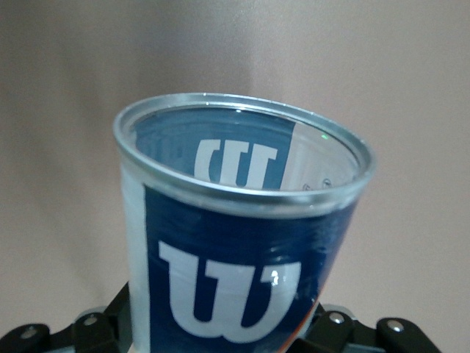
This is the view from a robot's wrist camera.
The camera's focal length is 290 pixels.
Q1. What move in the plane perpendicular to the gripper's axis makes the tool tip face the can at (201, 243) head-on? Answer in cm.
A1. left: 0.1cm, up: 4.7cm

